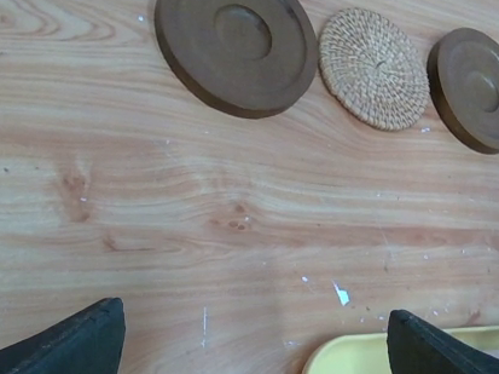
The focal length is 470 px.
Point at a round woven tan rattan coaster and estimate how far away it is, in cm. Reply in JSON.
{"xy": [373, 72], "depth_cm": 34.6}
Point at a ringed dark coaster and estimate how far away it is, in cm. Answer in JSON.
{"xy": [237, 38], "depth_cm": 29.9}
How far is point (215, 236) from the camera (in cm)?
26.9
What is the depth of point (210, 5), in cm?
29.2
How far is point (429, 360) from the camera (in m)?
0.112
